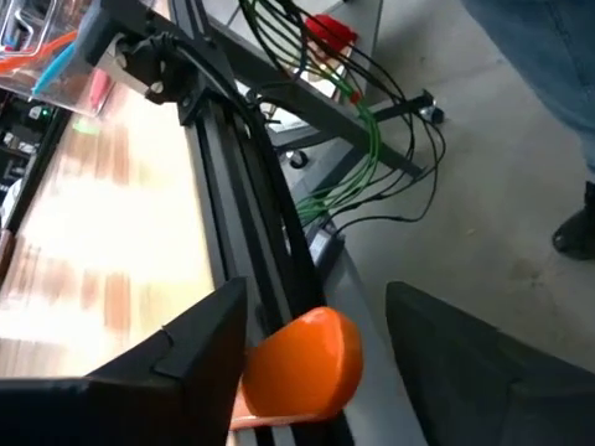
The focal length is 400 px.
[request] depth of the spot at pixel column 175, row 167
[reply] approximately 19.9 cm
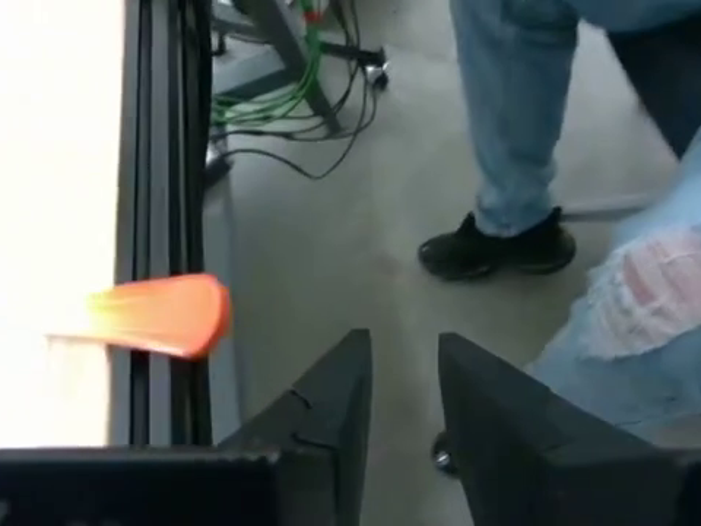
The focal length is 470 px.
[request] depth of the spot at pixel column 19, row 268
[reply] approximately 16.5 cm
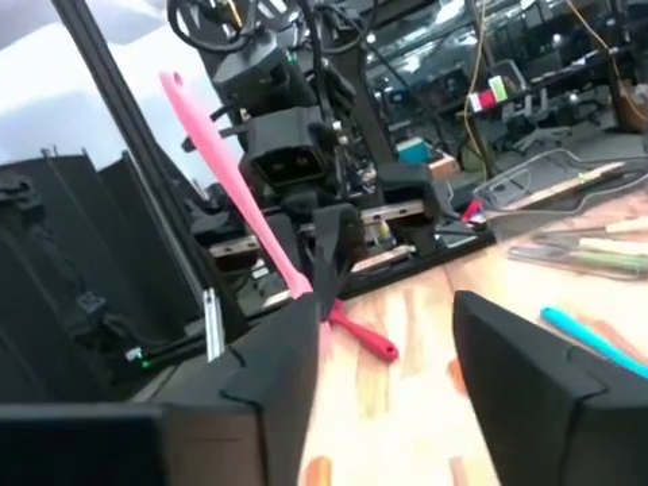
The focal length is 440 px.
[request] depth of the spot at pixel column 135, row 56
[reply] approximately 352.8 cm
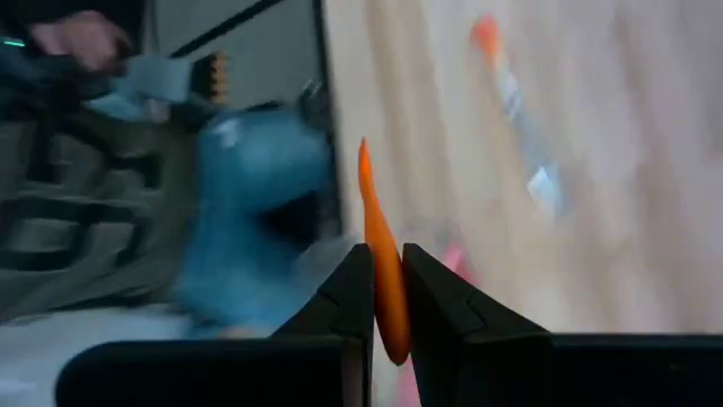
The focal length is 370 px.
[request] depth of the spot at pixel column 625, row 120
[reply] approximately 33.8 cm
